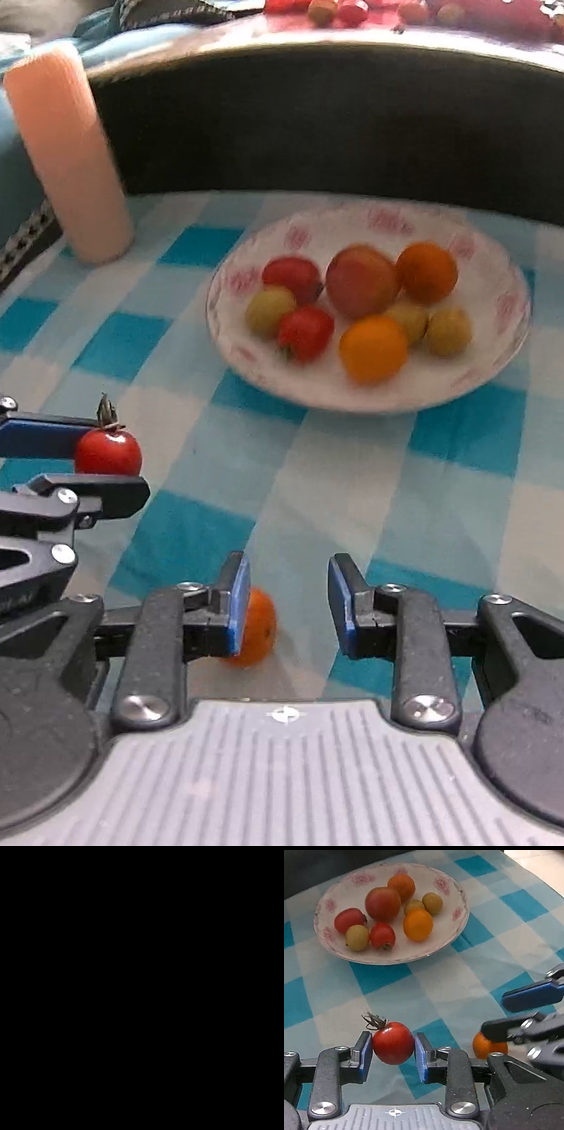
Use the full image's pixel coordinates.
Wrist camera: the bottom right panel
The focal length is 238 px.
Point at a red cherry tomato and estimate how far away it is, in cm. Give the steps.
Pixel: (392, 1046)
Edge pixels: (377, 1057), (410, 1031)
Size in pixels = √((410 − 377)² + (1057 − 1031)²) = 42 px
Real size ≈ 2.6 cm
Distance = focal length × real size ÷ size in pixels = 238 × 2.6 ÷ 42 = 14.7 cm
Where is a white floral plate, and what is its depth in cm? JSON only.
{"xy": [444, 923], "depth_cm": 25.9}
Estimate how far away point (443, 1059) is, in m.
0.105
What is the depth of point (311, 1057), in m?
0.200
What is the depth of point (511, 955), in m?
0.241
